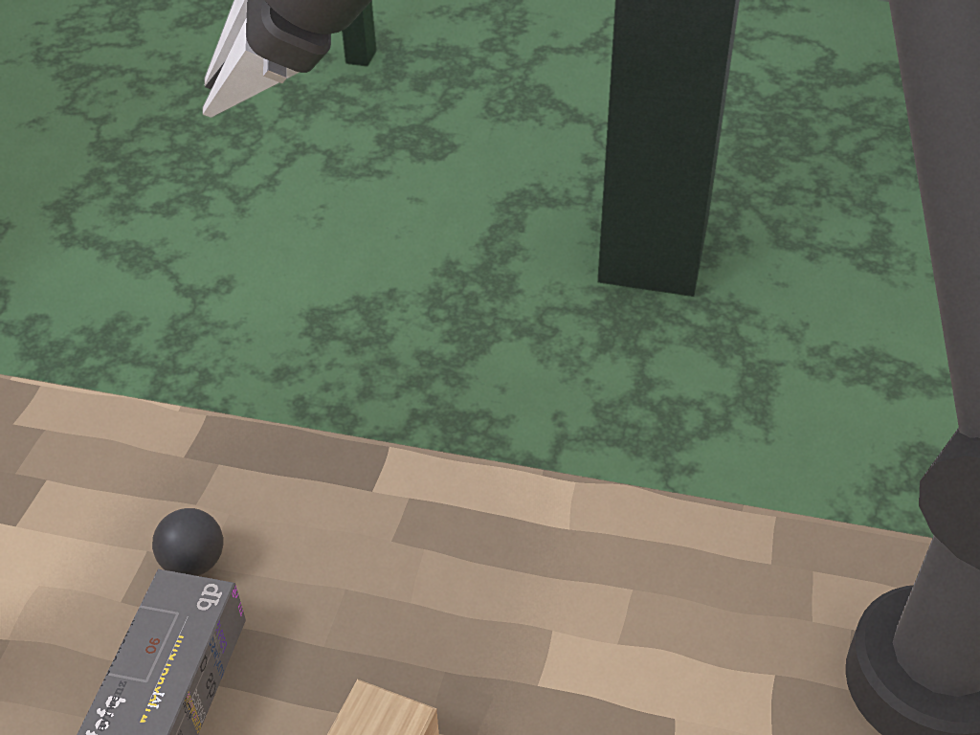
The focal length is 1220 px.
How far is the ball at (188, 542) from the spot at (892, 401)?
1.36 m
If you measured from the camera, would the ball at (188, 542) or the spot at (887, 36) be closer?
The ball at (188, 542)
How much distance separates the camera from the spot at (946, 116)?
0.43 m
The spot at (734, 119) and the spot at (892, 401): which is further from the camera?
The spot at (734, 119)
